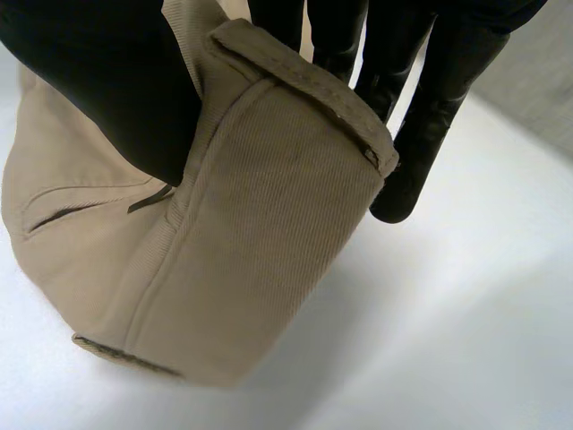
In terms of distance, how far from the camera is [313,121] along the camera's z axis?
0.087 meters

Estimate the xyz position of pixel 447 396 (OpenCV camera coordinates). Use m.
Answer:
(0.089, 0.100, 0.189)

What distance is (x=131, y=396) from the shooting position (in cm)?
14.4

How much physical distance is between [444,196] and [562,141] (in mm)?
336

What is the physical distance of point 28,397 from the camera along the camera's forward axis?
0.133 metres

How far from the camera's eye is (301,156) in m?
0.088

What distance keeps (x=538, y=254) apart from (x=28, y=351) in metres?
0.377

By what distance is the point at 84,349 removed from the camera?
15.0cm

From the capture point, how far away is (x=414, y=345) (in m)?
0.205

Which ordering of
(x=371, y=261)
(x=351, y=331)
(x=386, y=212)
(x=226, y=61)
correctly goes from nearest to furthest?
(x=226, y=61), (x=386, y=212), (x=351, y=331), (x=371, y=261)

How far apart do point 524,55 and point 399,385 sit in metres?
0.556

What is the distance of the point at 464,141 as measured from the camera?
439mm

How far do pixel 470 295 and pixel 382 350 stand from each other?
0.096m

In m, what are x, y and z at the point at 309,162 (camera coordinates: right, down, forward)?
(0.006, -0.012, 0.088)

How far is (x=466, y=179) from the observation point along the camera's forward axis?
1.211ft

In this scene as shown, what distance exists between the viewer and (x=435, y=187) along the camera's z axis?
13.24 inches

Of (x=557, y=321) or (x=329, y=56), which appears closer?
(x=329, y=56)

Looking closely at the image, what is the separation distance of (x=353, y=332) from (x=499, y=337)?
0.360 feet

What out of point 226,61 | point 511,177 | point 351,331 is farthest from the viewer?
point 511,177

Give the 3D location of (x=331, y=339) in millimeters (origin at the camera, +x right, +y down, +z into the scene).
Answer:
(26, 69, 191)

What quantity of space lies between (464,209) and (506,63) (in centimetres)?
36.1

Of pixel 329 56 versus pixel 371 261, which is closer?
pixel 329 56

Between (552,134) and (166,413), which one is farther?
(552,134)
